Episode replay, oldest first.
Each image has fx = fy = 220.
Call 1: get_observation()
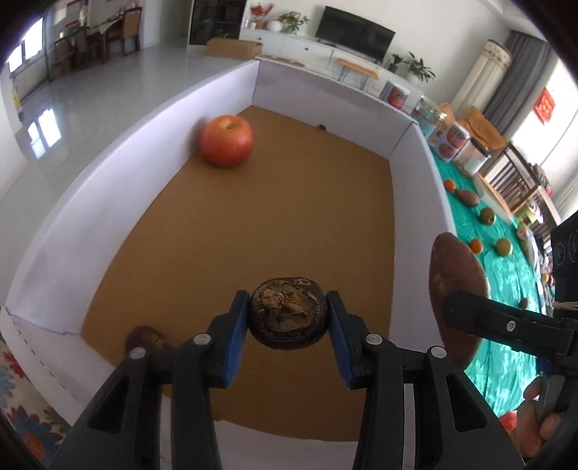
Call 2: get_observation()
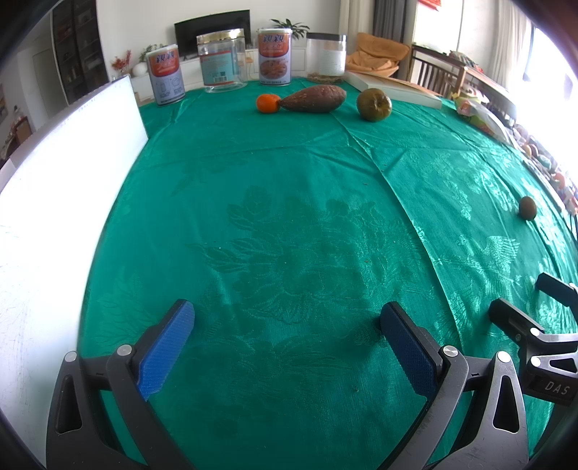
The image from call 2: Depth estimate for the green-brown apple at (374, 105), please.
9.2 inches.
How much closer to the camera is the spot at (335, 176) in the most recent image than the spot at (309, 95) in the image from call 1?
5.3 inches.
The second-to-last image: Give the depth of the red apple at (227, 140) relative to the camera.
8.8 inches.
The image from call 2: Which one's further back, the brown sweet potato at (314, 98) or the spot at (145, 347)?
The brown sweet potato at (314, 98).
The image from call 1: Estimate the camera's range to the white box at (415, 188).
9.6 inches.
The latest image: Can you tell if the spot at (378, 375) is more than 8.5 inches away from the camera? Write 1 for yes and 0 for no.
0
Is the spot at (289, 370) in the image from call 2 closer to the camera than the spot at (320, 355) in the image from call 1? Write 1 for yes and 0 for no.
1
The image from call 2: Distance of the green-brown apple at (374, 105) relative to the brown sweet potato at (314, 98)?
3.1 inches.
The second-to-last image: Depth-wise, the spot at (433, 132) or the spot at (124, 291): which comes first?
The spot at (124, 291).
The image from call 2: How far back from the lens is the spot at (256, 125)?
9.5 inches.
